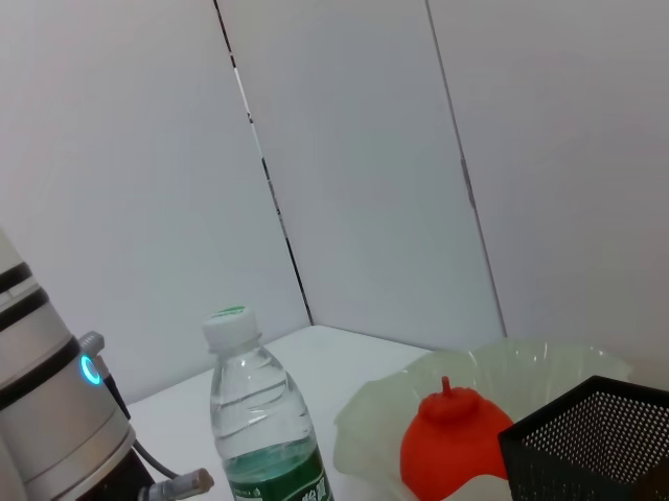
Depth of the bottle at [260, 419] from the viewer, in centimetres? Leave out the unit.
37.7
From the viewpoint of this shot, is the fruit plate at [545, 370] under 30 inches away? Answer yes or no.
Yes.
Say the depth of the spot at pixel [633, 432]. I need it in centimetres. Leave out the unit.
31.2
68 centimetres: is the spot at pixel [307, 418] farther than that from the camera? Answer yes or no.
No.
